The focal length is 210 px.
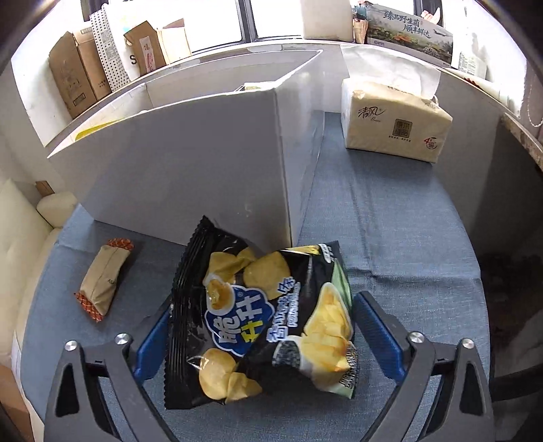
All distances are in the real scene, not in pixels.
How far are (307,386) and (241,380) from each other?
4.4cm

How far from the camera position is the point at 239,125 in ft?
0.220

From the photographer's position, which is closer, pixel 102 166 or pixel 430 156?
pixel 102 166

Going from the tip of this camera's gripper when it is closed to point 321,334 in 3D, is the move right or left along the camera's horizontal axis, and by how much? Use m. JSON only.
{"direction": "right", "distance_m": 0.024}

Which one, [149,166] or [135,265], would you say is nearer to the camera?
[149,166]

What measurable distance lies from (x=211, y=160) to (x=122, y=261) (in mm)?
144

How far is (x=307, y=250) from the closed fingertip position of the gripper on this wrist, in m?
0.038

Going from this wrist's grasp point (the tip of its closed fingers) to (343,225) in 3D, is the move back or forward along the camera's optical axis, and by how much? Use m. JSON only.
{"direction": "forward", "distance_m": 0.037}

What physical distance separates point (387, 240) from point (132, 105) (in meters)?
0.393

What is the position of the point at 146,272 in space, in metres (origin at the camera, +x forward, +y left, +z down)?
(0.163, 0.109, 0.033)

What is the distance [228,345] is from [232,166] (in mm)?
87

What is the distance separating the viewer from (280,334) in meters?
0.090

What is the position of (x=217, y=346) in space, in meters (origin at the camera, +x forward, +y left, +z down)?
(0.095, 0.026, 0.058)

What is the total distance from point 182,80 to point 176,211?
0.804ft

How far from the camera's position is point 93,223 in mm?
220

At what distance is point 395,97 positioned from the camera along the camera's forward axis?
163 mm

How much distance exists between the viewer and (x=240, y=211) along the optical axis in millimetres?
110

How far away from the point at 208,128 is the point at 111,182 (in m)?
0.111

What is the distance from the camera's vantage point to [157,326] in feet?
0.259

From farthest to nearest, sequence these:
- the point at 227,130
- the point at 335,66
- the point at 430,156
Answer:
the point at 335,66 → the point at 430,156 → the point at 227,130

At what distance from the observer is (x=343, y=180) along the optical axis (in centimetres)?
19.9

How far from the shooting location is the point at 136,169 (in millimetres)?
103

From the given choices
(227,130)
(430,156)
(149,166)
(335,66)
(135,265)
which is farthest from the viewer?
(335,66)

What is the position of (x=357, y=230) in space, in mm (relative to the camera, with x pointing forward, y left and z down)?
(162, -74, -4)

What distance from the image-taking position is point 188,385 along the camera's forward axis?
8.3 centimetres

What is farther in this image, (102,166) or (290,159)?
(102,166)

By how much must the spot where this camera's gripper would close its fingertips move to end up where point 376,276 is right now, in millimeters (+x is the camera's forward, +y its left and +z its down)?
(7, -79, -6)
